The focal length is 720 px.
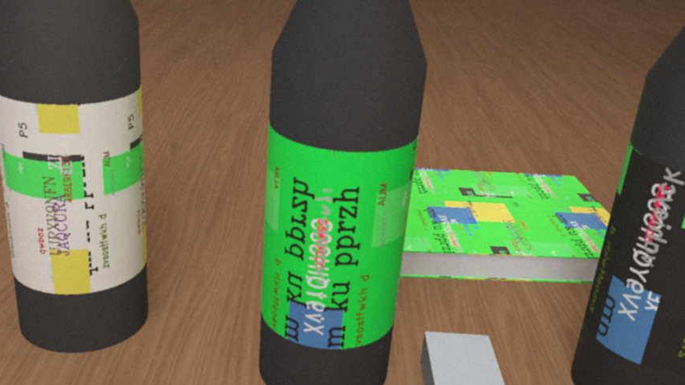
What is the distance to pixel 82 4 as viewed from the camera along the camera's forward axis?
0.351m

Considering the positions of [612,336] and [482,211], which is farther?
[482,211]

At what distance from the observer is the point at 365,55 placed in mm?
319

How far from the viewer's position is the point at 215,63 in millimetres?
1052

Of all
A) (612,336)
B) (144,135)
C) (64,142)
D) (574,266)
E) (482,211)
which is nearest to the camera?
(64,142)

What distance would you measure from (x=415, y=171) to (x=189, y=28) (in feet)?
2.386

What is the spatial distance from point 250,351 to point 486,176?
32.1 centimetres

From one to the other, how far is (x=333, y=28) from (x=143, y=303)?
8.80 inches

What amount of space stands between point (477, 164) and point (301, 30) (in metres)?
0.462

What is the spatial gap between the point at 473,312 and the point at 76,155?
27.7 centimetres

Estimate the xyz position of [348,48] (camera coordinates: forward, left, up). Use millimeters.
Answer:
(318, -2, 64)

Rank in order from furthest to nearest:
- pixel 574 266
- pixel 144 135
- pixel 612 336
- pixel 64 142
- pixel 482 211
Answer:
1. pixel 144 135
2. pixel 482 211
3. pixel 574 266
4. pixel 612 336
5. pixel 64 142

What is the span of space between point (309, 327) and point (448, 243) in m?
0.194

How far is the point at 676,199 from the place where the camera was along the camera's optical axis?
0.351 m

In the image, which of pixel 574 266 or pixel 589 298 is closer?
pixel 589 298

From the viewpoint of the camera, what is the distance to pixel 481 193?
0.632 m

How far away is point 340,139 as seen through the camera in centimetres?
33.0

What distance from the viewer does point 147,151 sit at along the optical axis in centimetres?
71.6

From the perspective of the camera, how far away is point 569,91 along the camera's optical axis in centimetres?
107.3

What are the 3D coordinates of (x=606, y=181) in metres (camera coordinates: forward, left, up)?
(0.744, -0.273, 0.012)

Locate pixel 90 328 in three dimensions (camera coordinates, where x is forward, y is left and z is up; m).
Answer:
(0.417, 0.145, -0.079)

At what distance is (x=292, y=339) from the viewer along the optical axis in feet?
1.248

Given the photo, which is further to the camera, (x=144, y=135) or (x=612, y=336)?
(x=144, y=135)
